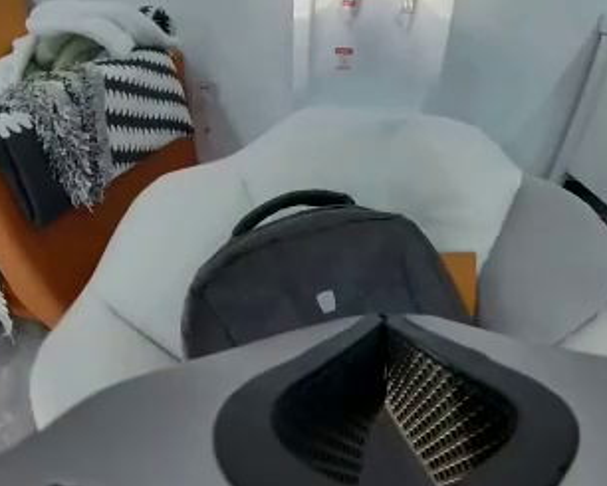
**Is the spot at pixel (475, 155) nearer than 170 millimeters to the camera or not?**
No

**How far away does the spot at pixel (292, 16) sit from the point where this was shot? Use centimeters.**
65.8 centimeters

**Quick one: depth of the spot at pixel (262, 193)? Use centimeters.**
43.5 centimeters

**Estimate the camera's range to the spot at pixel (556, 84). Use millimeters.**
702 millimeters

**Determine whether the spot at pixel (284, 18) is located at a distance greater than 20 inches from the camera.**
Yes

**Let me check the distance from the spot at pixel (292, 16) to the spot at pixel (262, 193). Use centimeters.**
56.2 centimeters

